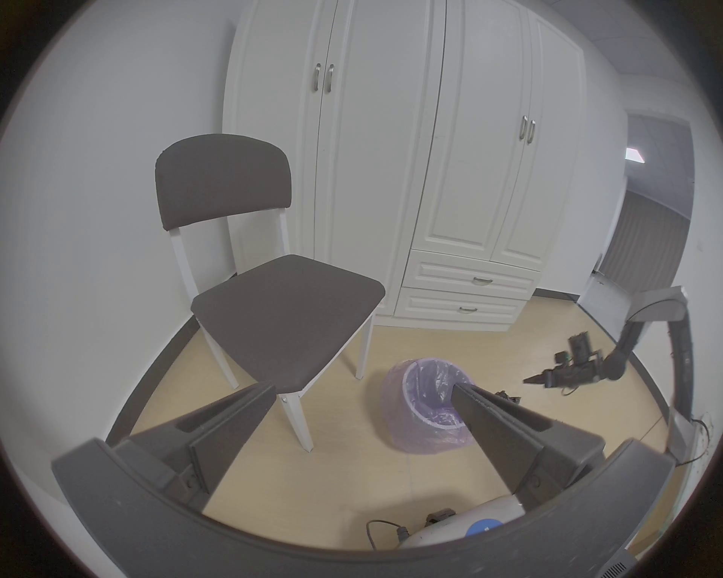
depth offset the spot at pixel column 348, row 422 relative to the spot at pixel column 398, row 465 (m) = 0.12
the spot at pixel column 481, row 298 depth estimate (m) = 0.92
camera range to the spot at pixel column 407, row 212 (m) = 0.71
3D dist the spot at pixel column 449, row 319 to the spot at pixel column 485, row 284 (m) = 0.27
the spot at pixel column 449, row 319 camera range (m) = 1.00
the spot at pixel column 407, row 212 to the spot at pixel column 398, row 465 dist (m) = 0.88
